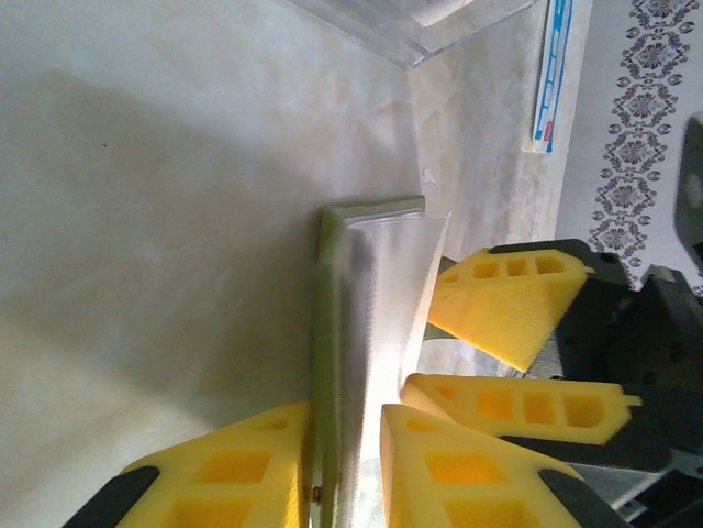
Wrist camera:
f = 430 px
Looking at the surface at <495, 482> and the surface at <635, 35>, the one further back is the surface at <635, 35>.
The camera sees the surface at <248, 328> at a depth of 4.9 in.
Taking depth into account, the surface at <125, 58> and the surface at <495, 482> are 3.9 in apart.
A straight line from the surface at <248, 328> to the surface at <635, 35> would be 26.4 in long.
In this image, the depth of the surface at <178, 64> is roughly 3.6 in.
The range from the camera to the surface at <119, 406> is 3.7 in.
The surface at <553, 52> sits 14.0 in from the camera.
Seen from the camera, the surface at <125, 58> lies at a depth of 3.3 in.
